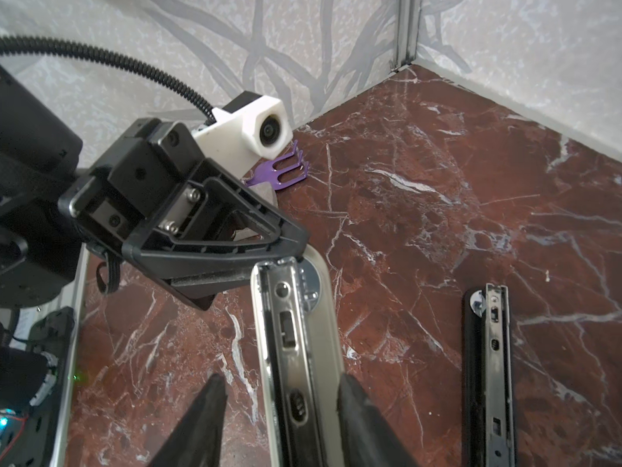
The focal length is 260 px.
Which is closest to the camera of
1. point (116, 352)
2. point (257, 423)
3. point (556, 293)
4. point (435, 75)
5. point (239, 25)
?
point (257, 423)

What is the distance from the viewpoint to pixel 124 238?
0.124 metres

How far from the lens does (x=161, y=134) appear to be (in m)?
0.126

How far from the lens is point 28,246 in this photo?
0.151m

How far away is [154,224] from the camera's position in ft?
0.404

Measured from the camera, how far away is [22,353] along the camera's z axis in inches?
11.32

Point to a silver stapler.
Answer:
[294,343]

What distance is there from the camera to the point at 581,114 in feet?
1.259

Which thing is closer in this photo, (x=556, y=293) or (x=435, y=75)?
(x=556, y=293)

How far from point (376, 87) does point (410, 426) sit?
0.505m

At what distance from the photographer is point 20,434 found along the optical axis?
279 mm

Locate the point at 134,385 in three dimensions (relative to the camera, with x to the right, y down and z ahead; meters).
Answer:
(-0.218, 0.176, 0.298)

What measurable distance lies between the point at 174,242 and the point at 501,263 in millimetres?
322

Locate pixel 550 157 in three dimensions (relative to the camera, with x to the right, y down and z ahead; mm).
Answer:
(289, -87, 362)

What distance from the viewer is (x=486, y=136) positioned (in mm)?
401

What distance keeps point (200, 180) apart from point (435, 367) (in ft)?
0.846

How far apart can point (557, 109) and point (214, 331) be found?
535 mm

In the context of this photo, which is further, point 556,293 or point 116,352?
point 116,352
